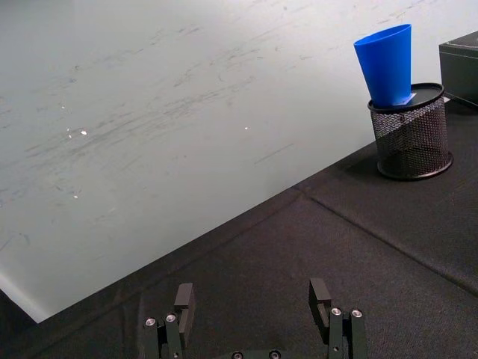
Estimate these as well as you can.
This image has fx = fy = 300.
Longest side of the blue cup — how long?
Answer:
about 9.5 centimetres
